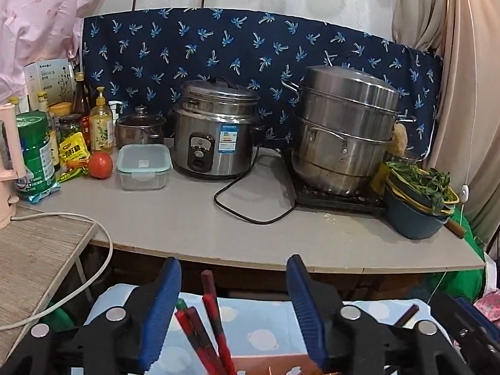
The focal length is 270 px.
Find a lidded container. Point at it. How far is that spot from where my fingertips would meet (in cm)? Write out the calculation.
Where the fingertips would meet: pixel (232, 261), depth ≈ 13.1 cm
Lidded container: pixel (144, 167), depth ≈ 66.7 cm
Ahead = object depth - fingertip depth = 66.7 - 13.1 = 53.6 cm
Right of the fingertips ≈ -22.5 cm
Down from the fingertips ≈ -9.5 cm
Straight-line distance = √(ahead² + right² + down²) = √(53.6² + (-22.5)² + (-9.5)²) = 58.9 cm
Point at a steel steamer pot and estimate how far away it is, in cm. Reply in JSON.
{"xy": [346, 134], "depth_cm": 60.1}
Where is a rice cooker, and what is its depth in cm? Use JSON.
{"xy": [217, 134], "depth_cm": 70.4}
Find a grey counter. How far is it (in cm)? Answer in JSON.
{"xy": [188, 222], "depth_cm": 59.5}
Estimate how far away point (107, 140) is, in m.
0.824
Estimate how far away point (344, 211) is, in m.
0.720
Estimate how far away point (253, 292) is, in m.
0.626
